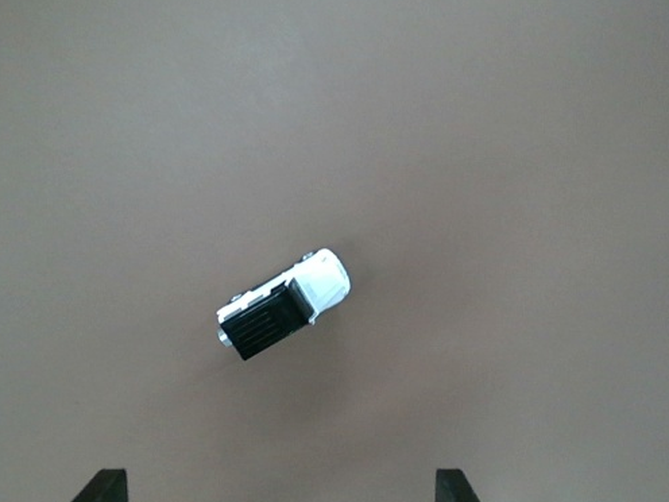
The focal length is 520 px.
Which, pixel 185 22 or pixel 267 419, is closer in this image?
pixel 185 22

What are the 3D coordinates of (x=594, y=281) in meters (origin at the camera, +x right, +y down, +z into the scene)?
(0.266, 0.032, 0.542)

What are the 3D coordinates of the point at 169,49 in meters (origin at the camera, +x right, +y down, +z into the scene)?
(-0.145, -0.177, 0.461)

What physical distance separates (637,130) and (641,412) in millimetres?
303

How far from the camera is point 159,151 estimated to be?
0.475 meters

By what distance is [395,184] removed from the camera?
504 millimetres

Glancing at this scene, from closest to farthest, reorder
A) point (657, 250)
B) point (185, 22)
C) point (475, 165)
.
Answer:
point (185, 22) < point (475, 165) < point (657, 250)

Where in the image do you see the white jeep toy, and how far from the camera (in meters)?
(282, 304), 0.458 meters

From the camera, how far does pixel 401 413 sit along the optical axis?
21.51 inches

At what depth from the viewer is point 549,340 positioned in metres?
0.549

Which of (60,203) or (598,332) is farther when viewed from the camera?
(598,332)

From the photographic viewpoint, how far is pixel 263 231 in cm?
49.9

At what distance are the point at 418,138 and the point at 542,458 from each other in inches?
14.79

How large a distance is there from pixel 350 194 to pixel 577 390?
327mm

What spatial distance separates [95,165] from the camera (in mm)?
471

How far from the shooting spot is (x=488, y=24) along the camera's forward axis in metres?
0.487

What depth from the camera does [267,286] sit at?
0.486 meters

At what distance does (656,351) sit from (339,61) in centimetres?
44.8
